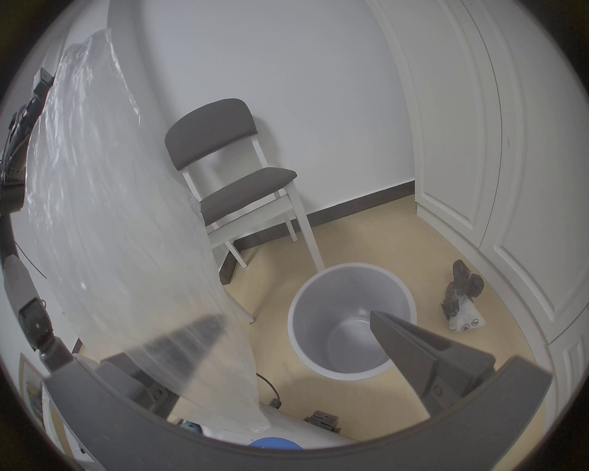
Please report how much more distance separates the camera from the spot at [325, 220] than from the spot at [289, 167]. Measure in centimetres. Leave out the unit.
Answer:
16.7
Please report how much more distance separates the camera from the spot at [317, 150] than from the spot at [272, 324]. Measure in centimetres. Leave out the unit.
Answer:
19.3
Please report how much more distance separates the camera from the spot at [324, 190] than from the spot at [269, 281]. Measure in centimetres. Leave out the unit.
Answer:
12.4
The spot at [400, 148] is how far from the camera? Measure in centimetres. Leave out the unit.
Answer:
71.1
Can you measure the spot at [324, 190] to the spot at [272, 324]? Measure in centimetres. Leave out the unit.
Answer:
70.0
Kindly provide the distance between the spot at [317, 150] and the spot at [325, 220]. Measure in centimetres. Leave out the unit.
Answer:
40.1
